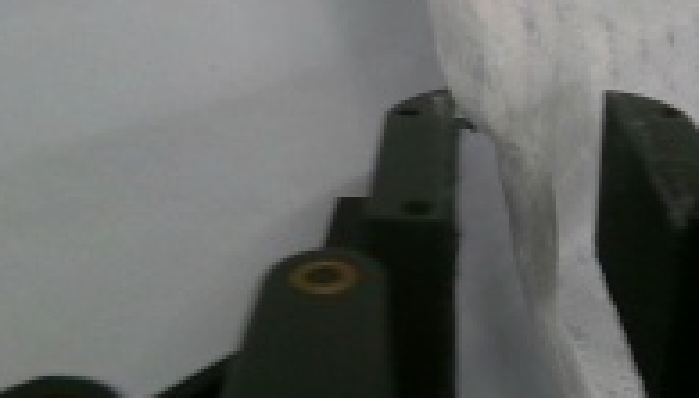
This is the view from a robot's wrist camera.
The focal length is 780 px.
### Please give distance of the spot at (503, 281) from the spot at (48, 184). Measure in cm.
It's about 6.2 centimeters.

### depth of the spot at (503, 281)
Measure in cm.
Estimated at 10.8 centimeters.

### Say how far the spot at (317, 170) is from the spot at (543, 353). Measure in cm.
Straight line: 4.2 centimeters.

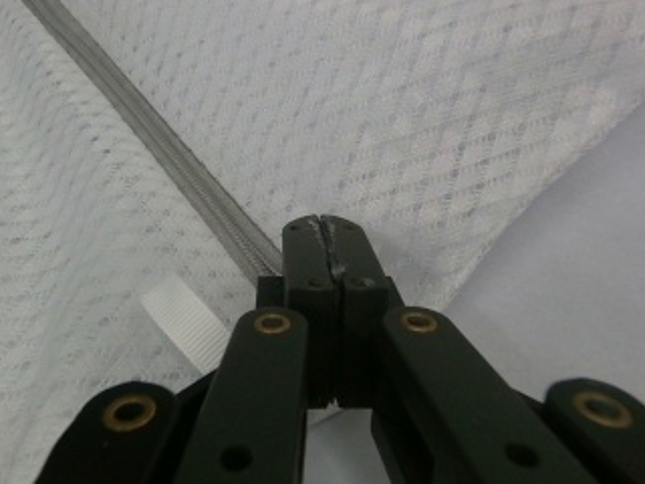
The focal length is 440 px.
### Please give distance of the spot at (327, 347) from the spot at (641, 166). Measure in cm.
It's about 10.5 centimeters.

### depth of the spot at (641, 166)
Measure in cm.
Estimated at 12.4 centimeters.

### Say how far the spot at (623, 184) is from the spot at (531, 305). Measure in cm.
Straight line: 4.5 centimeters.

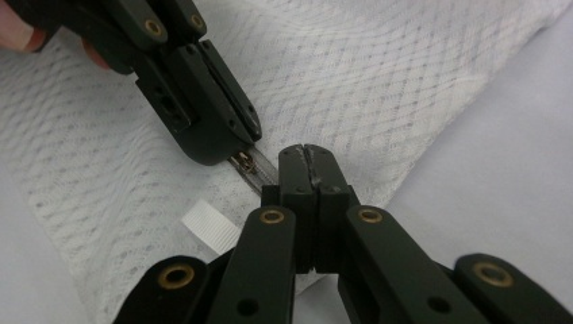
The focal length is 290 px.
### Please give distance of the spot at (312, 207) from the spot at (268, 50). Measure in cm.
It's about 9.9 centimeters.

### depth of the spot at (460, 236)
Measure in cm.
Estimated at 10.1 centimeters.

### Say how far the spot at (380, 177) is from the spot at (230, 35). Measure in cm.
Straight line: 10.4 centimeters.

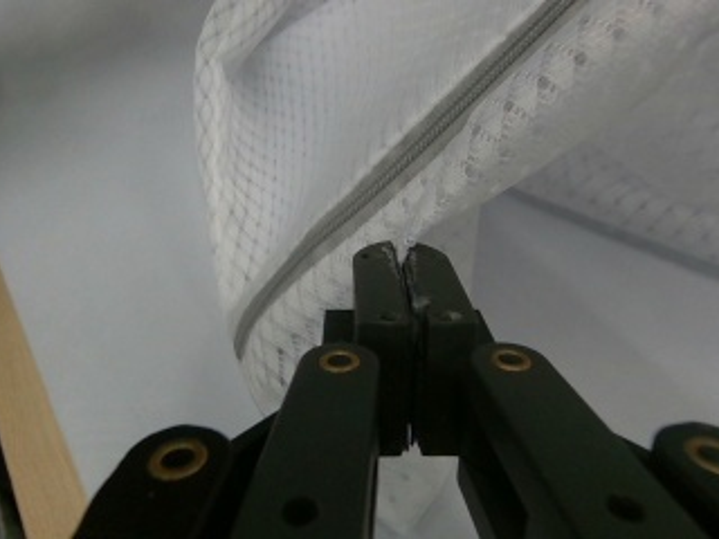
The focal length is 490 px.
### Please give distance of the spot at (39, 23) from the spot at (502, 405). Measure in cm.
It's about 39.7 centimeters.

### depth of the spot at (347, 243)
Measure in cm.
Estimated at 12.8 centimeters.

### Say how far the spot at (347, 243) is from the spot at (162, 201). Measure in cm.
Straight line: 12.3 centimeters.

